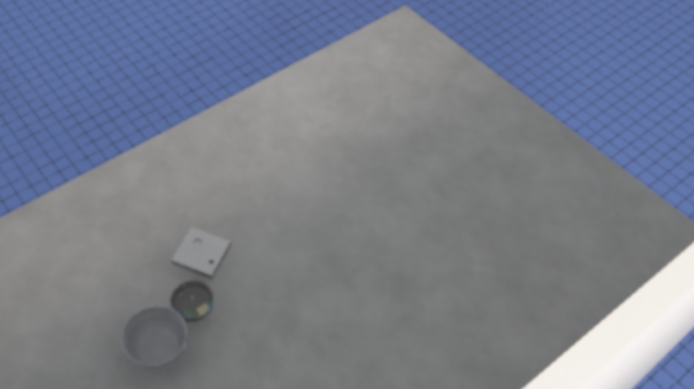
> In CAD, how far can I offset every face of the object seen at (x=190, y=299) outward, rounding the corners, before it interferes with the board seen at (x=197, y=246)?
19mm
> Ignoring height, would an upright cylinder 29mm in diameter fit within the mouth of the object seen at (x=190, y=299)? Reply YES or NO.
YES
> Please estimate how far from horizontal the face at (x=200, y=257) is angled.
1 degree
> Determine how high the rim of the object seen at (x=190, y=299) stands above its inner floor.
14mm
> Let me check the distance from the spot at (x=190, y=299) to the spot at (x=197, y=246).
90mm
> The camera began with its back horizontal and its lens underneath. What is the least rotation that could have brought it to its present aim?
37 degrees
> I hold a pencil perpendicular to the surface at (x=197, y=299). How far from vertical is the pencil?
1 degree
